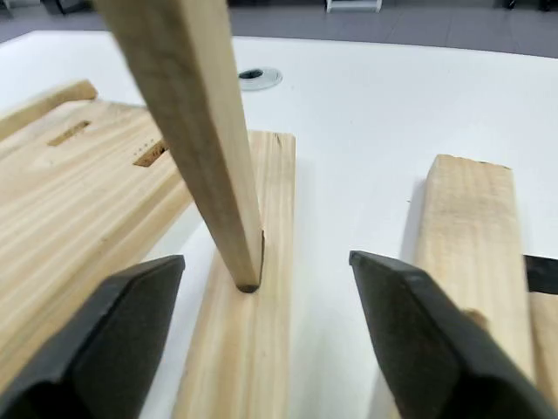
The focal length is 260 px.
In this image, the depth of the spot at (224,156) is roughly 2.0 inches.
Measured from the camera, the spot at (44,281) is 4.5 inches away.
The estimated depth of the spot at (124,283) from the camera is 2.6 inches.
